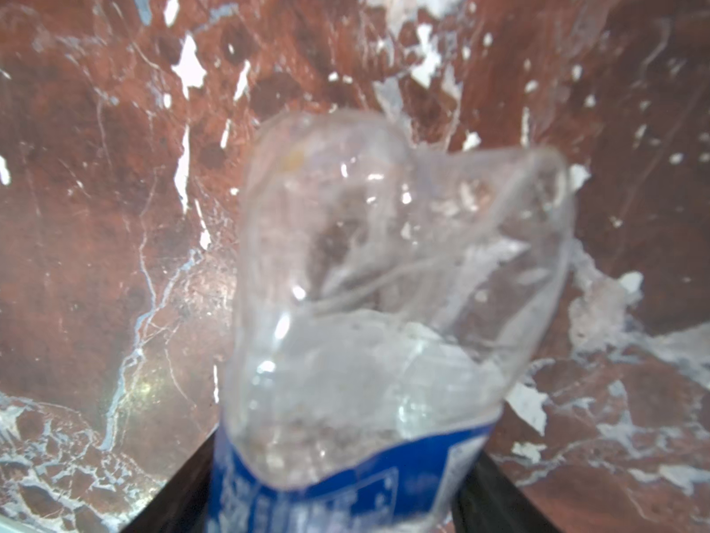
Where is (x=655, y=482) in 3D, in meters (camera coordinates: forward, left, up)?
(0.096, -0.090, -0.061)

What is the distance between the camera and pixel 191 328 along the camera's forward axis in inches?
4.13

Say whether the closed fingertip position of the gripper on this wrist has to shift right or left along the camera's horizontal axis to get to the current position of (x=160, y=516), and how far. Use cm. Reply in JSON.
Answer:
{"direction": "left", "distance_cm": 3.2}

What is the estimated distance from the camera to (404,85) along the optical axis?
79 mm

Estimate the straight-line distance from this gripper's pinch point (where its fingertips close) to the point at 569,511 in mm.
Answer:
82

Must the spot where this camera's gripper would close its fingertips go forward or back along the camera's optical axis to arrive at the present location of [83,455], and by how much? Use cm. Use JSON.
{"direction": "forward", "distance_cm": 3.6}

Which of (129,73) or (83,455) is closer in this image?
(129,73)

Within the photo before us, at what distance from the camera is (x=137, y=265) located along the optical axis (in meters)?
0.102

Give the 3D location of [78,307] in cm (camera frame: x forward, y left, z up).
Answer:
(11.0, 10.8, -1.5)

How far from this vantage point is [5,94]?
0.093 meters

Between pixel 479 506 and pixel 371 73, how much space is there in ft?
0.338

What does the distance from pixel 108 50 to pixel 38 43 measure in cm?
2.5

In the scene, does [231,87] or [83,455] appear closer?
[231,87]

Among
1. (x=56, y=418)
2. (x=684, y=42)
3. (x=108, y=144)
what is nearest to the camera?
(x=684, y=42)

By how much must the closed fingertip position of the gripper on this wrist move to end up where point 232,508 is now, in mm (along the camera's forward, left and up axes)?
(-33, 18, 4)

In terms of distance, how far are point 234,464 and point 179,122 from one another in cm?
8.9

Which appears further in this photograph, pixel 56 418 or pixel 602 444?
pixel 56 418

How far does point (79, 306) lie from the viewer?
11.0 centimetres

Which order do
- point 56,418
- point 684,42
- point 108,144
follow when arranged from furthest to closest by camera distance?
point 56,418, point 108,144, point 684,42

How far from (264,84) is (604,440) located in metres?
0.140

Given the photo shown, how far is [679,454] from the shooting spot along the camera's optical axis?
93 millimetres

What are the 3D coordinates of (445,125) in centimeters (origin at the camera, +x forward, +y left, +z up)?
(8.0, -2.3, 3.4)

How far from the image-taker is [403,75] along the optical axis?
78mm

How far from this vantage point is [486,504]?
0.069 m

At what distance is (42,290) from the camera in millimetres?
110

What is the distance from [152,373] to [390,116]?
121mm
